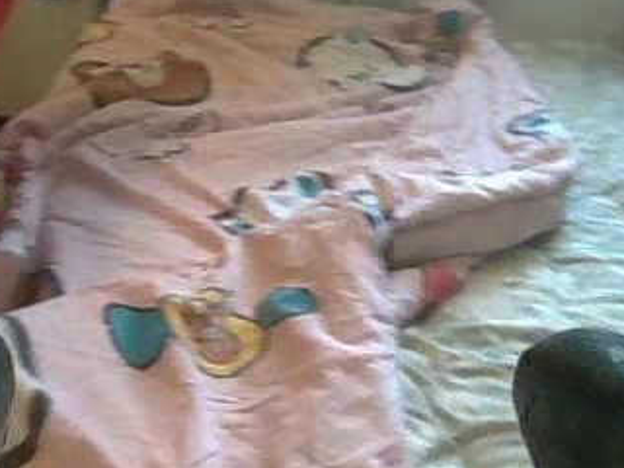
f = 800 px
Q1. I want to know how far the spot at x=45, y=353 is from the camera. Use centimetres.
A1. 40.2 centimetres

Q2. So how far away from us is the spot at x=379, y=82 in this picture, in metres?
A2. 1.049 metres

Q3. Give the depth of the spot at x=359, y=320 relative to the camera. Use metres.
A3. 0.483 metres

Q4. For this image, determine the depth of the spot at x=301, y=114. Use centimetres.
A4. 91.2 centimetres

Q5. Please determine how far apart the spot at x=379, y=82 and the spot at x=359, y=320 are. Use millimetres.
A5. 619 millimetres

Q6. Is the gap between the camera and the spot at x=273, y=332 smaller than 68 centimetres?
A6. Yes

